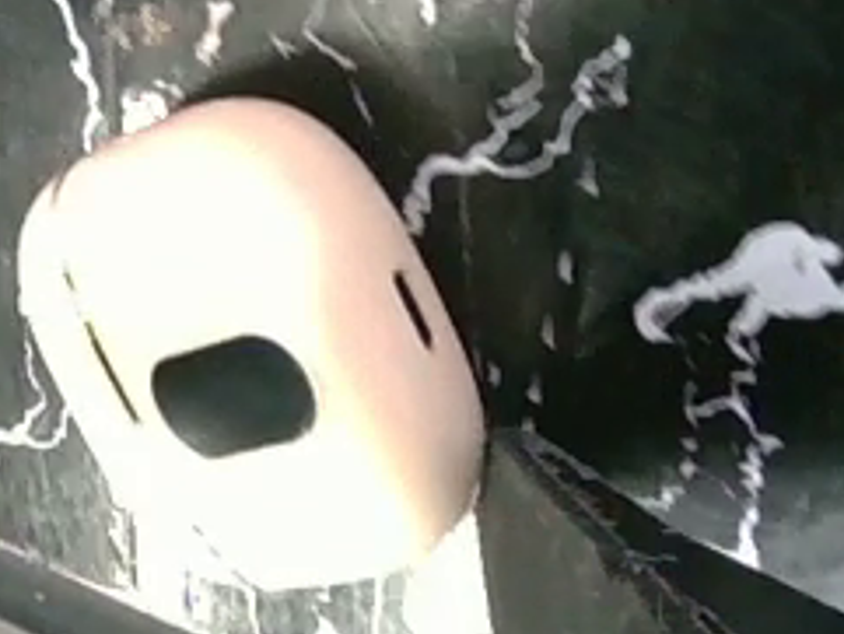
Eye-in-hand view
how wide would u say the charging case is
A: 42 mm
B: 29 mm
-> A
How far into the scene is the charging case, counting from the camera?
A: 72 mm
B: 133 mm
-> B
